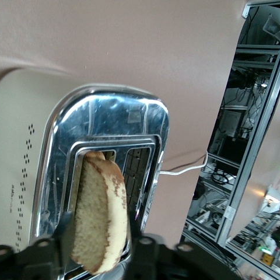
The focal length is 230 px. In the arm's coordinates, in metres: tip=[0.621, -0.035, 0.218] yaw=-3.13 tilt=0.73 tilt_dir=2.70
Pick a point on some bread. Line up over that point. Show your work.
Bread: at (97, 213)
Where the gripper would land: (72, 196)
Gap right in the image ~ 0.008 m
Gap up in the image ~ -0.006 m
Image right, in the arm's axes = (cos(yaw), sin(yaw)) = (cos(-3.13), sin(-3.13)) = (-1.000, -0.012)
Image up, in the arm's axes = (-sin(yaw), cos(yaw)) = (0.012, -1.000)
Move = gap right * image right + gap up * image up = 0.008 * (-1.000, -0.012) + (-0.006) * (0.012, -1.000) = (-0.008, 0.006) m
Goal = tip + move = (0.621, -0.035) + (-0.008, 0.006) = (0.613, -0.029) m
Distance to move = sqrt((-0.008)**2 + 0.006**2) = 0.010 m
Lined up before the move (within 0.02 m)? 0.010 < 0.02, so yes
